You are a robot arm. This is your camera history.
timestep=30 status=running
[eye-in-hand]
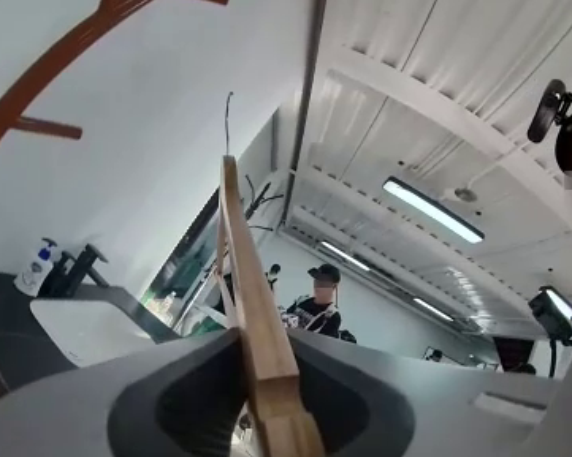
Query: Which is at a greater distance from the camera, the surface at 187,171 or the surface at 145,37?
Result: My answer is the surface at 187,171.
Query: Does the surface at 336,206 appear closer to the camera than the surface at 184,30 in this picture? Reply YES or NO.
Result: NO
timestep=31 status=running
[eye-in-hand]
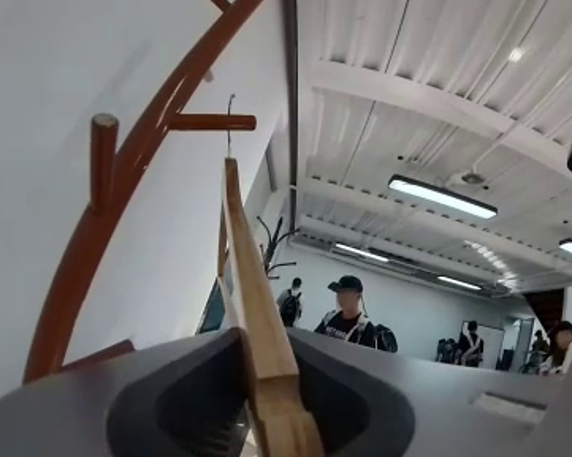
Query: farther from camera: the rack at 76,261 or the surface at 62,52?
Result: The surface at 62,52, I'd say.
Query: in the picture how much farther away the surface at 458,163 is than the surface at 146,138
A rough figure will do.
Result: Roughly 182 cm.
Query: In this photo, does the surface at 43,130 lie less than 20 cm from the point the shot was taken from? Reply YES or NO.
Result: NO
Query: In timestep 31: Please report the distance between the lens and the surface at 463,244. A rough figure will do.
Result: It's roughly 356 cm from the lens.
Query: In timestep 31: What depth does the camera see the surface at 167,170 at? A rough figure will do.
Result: The depth is 62 cm.
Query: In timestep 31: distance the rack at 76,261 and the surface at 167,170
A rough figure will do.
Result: About 55 cm apart.
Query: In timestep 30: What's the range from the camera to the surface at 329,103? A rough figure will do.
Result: 210 cm, roughly.
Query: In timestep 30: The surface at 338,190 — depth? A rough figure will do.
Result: Approximately 327 cm.
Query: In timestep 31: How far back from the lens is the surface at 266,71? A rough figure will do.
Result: Maybe 117 cm.
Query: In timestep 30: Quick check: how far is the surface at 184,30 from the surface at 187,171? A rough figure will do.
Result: They're about 62 cm apart.
